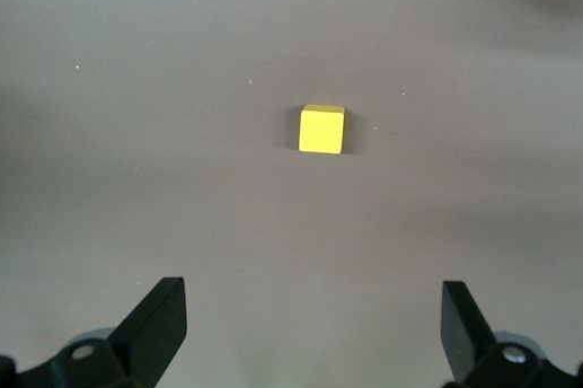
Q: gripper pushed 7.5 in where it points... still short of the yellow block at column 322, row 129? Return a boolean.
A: True
